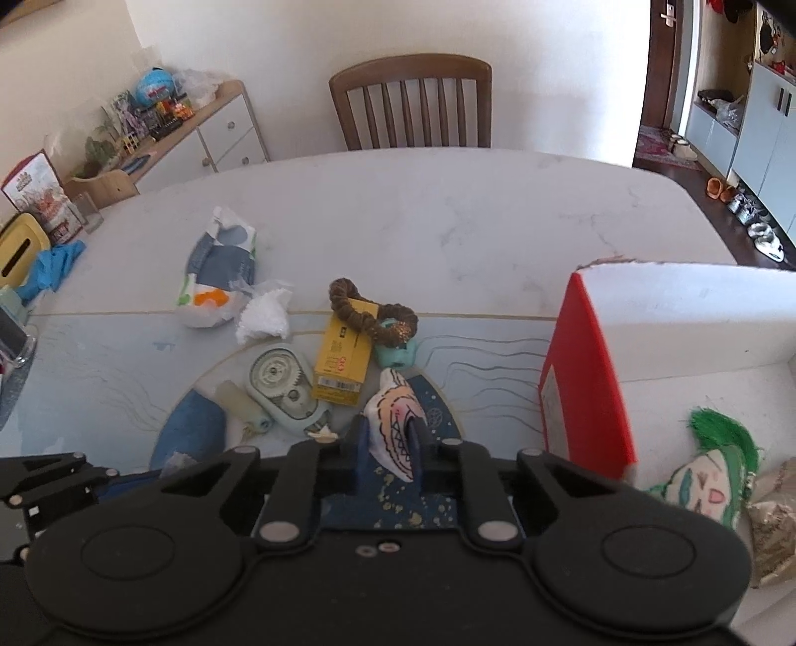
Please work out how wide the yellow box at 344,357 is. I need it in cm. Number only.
3.1
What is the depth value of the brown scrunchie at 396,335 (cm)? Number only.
23.9
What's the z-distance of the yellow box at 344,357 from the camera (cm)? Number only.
23.0
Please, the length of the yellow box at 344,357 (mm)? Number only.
49
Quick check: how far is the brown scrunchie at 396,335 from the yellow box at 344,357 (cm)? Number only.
3.7
